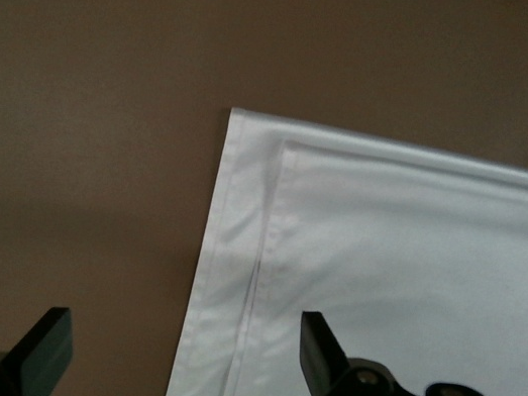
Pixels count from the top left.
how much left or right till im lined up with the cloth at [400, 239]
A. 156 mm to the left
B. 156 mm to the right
B. 156 mm to the right
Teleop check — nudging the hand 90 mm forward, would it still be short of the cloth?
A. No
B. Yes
B. Yes
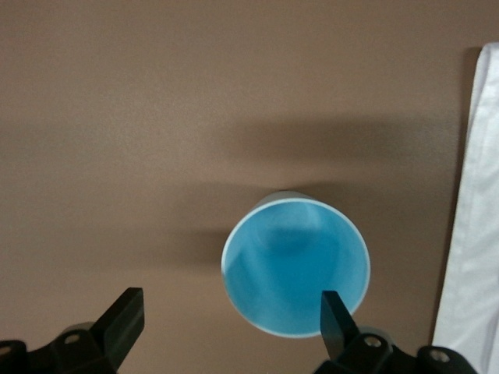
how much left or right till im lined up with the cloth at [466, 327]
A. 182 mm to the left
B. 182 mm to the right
B. 182 mm to the right
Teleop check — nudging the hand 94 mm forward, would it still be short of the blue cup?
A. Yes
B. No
B. No
